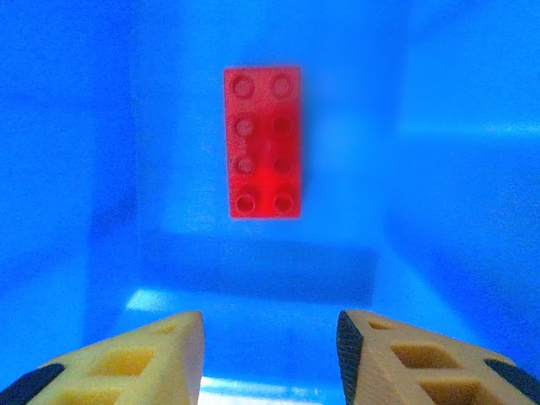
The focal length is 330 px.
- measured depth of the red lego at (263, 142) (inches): 5.6
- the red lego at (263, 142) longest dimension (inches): 2.5
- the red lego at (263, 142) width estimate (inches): 1.3
